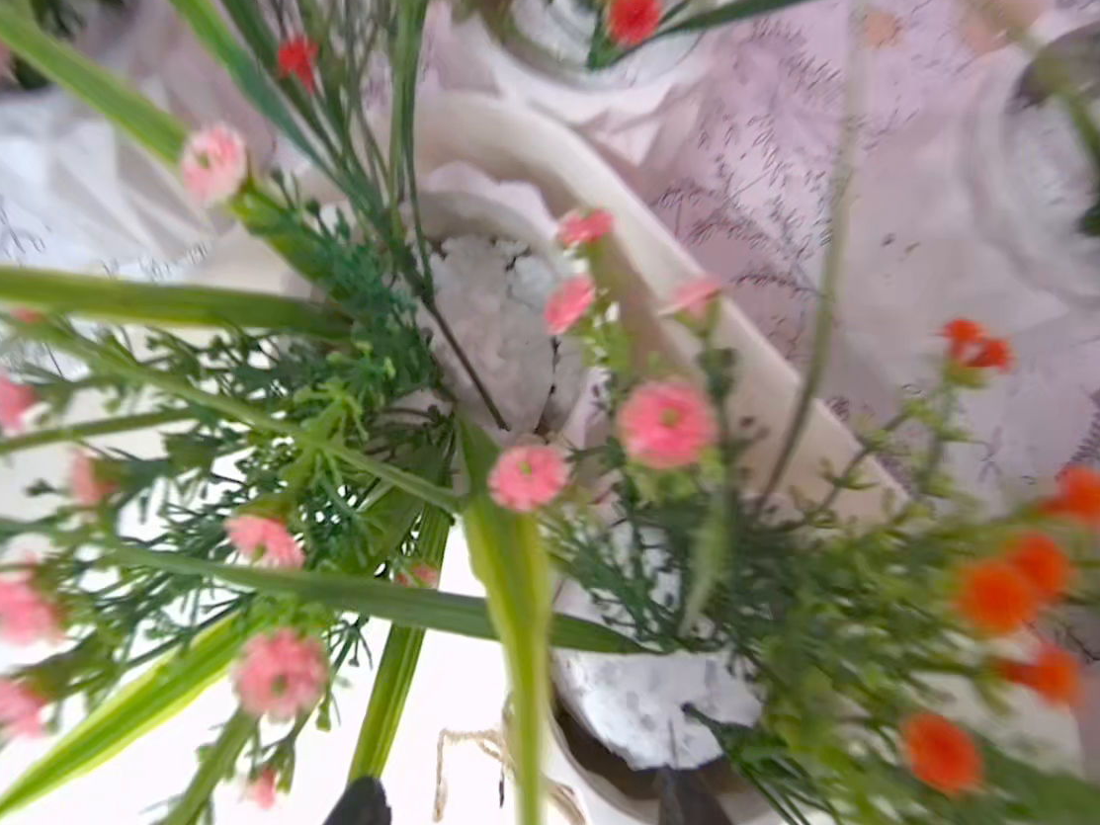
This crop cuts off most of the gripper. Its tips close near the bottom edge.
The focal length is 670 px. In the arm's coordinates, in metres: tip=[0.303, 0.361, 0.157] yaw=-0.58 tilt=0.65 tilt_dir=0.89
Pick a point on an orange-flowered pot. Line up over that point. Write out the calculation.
Orange-flowered pot: pixel (651, 703)
Going straight down, the gripper lands at: (512, 768)
Offset right in the picture ≈ 0.036 m
Offset up in the picture ≈ 0.003 m
Picture right, in the arm's axes = (cos(yaw), sin(yaw)) = (cos(-0.58), sin(-0.58)) = (0.836, -0.548)
Picture up, in the arm's axes = (-sin(yaw), cos(yaw)) = (0.548, 0.836)
Move = offset right × picture right + offset up × picture up = 0.036 × (0.836, -0.548) + 0.003 × (0.548, 0.836) = (0.032, -0.017) m
New position = tip + move = (0.303, 0.361) + (0.032, -0.017) = (0.335, 0.344) m
Length of the move = √(0.032² + (-0.017)²) = 0.036 m
Lined up to begin with (within 0.02 m)? 0.036 ≥ 0.02, so no
